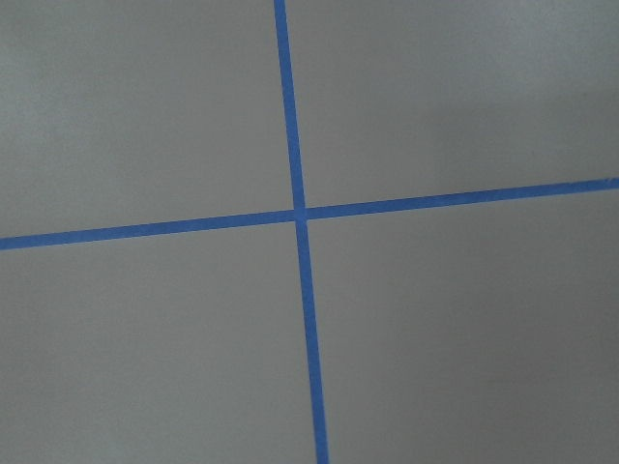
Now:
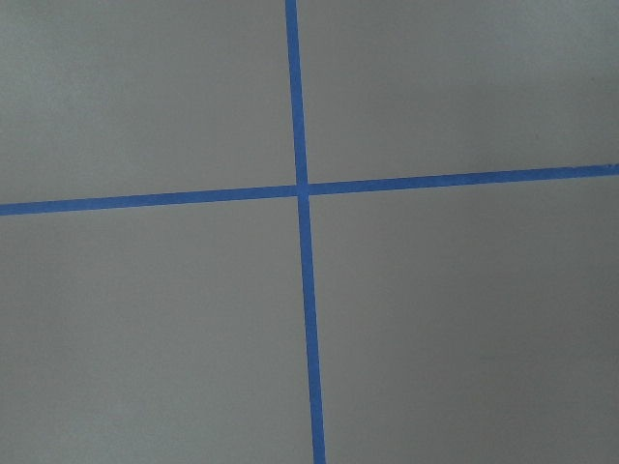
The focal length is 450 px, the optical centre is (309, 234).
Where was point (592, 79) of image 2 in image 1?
[584, 95]
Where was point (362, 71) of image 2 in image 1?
[355, 92]
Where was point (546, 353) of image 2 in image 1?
[555, 372]
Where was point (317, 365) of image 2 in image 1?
[322, 396]
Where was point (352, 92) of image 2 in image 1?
[347, 114]
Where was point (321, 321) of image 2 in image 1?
[324, 349]
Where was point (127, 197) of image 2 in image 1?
[118, 228]
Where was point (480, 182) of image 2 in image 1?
[479, 200]
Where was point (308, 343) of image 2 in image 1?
[311, 373]
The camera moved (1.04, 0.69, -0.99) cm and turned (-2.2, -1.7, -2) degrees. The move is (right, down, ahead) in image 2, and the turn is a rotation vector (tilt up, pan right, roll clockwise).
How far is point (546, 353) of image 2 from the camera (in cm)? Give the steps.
Match in image 1: (555, 372)
Lens distortion: small
Corrected for the turn = (555, 372) rotated by (2.2, 1.7, 2) degrees = (565, 364)
Disparity in x = 565 - 546 = 19 px
Pixels from centre = 565 - 309 = 256 px
Depth = (focal length * move right - pixels from centre * move ahead) / disparity = (450 * 1.04 - 256 * (-0.99)) / 19 = (468 - (-253.44)) / 19 = 721.44 / 19 = 38.0 cm
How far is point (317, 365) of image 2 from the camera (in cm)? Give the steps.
Match in image 1: (322, 396)
Lens distortion: small
Corrected for the turn = (322, 396) rotated by (2.2, 1.7, 2) degrees = (330, 377)
Disparity in x = 330 - 317 = 13 px
Pixels from centre = 330 - 309 = 21 px
Depth = (focal length * move right - pixels from centre * move ahead) / disparity = (450 * 1.04 - 21 * (-0.99)) / 13 = (468 - (-20.79)) / 13 = 488.79 / 13 = 37.6 cm
